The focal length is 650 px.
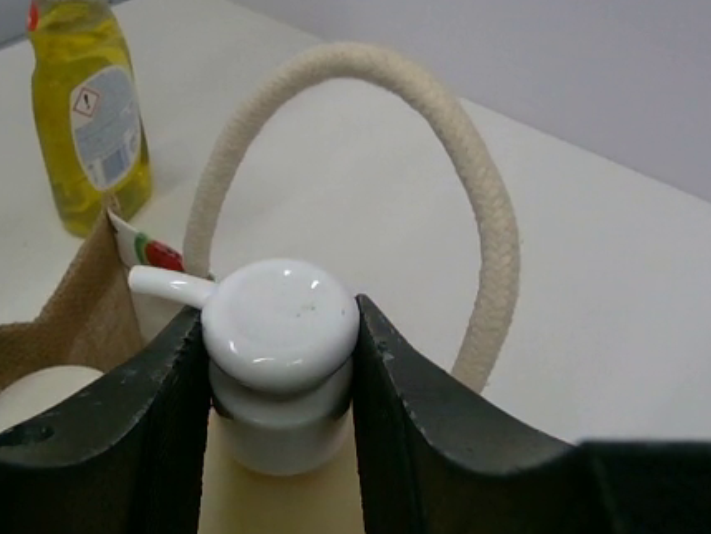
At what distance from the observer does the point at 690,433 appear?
0.398 meters

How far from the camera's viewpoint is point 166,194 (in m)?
0.499

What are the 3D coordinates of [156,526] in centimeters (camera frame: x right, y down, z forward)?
(-2.5, 3.2, 8.1)

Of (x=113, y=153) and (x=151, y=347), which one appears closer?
(x=151, y=347)

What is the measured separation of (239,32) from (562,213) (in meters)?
0.404

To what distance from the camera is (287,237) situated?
47.9 centimetres

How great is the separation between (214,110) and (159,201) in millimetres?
136

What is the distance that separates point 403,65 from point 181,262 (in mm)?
119

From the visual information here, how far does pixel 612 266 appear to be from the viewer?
1.615 ft

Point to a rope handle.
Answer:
[441, 125]

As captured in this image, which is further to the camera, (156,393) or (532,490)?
(156,393)

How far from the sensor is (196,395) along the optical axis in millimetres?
110

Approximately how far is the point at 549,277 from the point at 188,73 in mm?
396

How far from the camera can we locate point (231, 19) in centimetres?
72.3

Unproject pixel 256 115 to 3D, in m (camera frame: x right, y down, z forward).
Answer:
(-0.031, -0.047, 0.198)

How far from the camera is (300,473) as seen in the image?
148mm

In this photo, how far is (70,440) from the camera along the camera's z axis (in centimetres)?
7.2

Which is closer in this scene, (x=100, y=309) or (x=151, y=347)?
(x=151, y=347)
